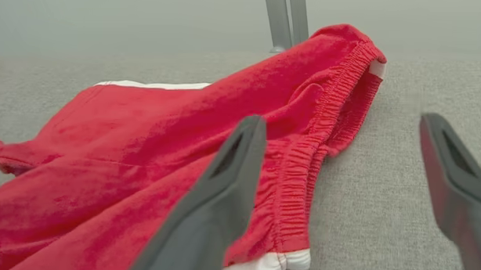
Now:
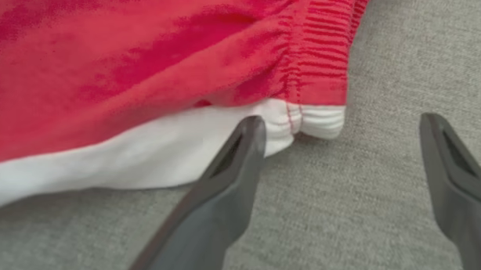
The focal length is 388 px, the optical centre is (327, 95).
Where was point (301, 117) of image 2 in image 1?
[286, 260]
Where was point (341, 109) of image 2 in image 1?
[308, 251]
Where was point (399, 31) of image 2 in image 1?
[339, 192]
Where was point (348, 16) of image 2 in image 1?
[304, 195]
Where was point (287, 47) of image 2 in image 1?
[273, 221]
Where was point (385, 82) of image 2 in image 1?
[335, 227]
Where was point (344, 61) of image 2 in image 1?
[304, 223]
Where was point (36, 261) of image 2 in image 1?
out of view
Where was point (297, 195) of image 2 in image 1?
out of view
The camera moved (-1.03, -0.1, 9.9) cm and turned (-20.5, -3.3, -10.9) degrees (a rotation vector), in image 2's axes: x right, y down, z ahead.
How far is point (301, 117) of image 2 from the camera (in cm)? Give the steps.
Match in image 1: (286, 260)
Lens distortion: small
Corrected for the turn = (286, 260) rotated by (20.5, 3.3, 10.9) degrees = (295, 105)
Shift in y = 105 - 117 = -12 px
Pixels from centre = 105 - 95 = 10 px
Depth = (focal length * move down - pixels from centre * move ahead) / shift = (388 * (-0.1) - 10 * 9.9) / (-12) = (-38.8 - 99) / (-12) = -137.8 / (-12) = 11.5 cm
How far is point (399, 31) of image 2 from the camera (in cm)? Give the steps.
Match in image 1: (339, 192)
Lens distortion: small
Corrected for the turn = (339, 192) rotated by (20.5, 3.3, 10.9) degrees = (356, 55)
Shift in x = 356 - 399 = -43 px
Pixels from centre = 356 - 327 = 29 px
Depth = (focal length * move right - pixels from centre * move ahead) / shift = (388 * (-1.03) - 29 * 9.9) / (-43) = (-399.64 - 287.1) / (-43) = -686.74 / (-43) = 16.0 cm
